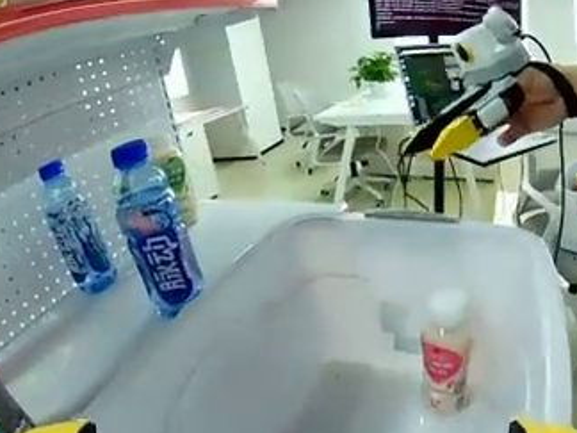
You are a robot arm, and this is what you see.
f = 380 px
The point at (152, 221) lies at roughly 36.5 cm from the camera.
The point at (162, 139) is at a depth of 62.9 cm.
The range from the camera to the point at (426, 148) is 41.5 cm.
